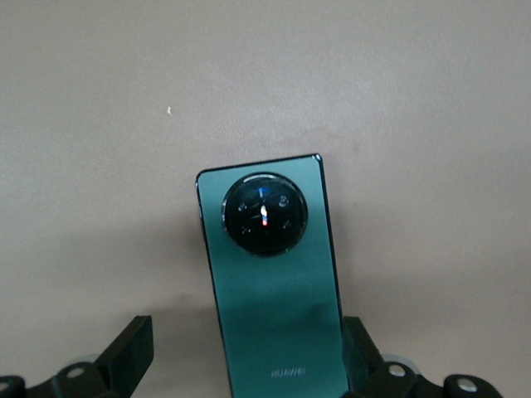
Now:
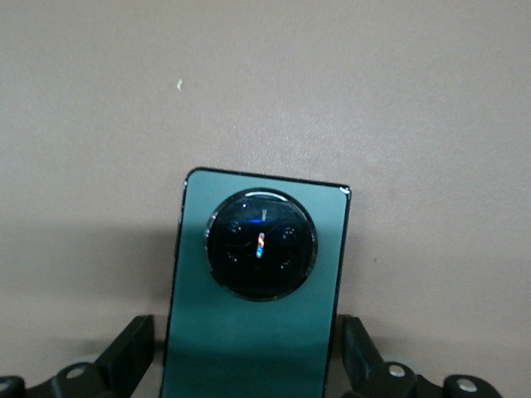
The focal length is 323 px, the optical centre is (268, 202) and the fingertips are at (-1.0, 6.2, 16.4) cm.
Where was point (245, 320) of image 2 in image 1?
[269, 272]
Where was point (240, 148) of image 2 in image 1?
[229, 146]
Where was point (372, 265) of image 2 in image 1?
[353, 208]
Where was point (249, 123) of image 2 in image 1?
[231, 125]
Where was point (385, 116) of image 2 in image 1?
[334, 90]
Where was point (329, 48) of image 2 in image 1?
[277, 48]
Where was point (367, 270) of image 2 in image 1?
[350, 213]
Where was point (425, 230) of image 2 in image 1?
[388, 171]
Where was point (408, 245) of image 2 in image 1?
[377, 186]
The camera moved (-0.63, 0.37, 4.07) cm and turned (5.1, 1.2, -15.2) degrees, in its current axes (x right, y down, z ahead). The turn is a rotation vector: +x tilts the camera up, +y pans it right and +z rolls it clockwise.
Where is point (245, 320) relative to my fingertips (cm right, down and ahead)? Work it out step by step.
Match in image 1: (269, 272)
Lens distortion: small
Corrected for the turn = (269, 272) rotated by (-5.1, -1.2, 15.2) degrees = (240, 299)
Parallax in y = 299 - 320 = -21 px
Pixels from centre = 299 - 202 = 97 px
Depth = (focal length * move down - pixels from centre * move ahead) / parallax = (323 * 0.37 - 97 * 4.07) / (-21) = (119.51 - 394.79) / (-21) = -275.28 / (-21) = 13.1 cm
Right of the camera = (x - centre x) * depth / focal length = (245 - 268) * 13.1 / 323 = -0.9 cm
Down from the camera = (y - centre y) * depth / focal length = (320 - 202) * 13.1 / 323 = 4.8 cm
Offset = (right, down, depth) - fingertips = (-0.9, 4.8, 13.1) - (-1.0, 6.2, 16.4) = (0.1, -1.4, -3.3) cm
Between the fingers? maybe
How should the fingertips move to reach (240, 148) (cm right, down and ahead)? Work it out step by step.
Match in image 1: (229, 146)
Lens distortion: small
Corrected for the turn = (229, 146) rotated by (-5.1, -1.2, 15.2) degrees = (235, 166)
Parallax in y = 166 - 148 = 18 px
Pixels from centre = 166 - 202 = -36 px
Depth = (focal length * move down - pixels from centre * move ahead) / parallax = (323 * 0.37 - (-36) * 4.07) / 18 = (119.51 - (-146.52)) / 18 = 266.03 / 18 = 14.8 cm
Right of the camera = (x - centre x) * depth / focal length = (240 - 268) * 14.8 / 323 = -1.3 cm
Down from the camera = (y - centre y) * depth / focal length = (148 - 202) * 14.8 / 323 = -2.5 cm
Offset = (right, down, depth) - fingertips = (-1.3, -2.5, 14.8) - (-1.0, 6.2, 16.4) = (-0.3, -8.7, -1.6) cm
Between the fingers? no
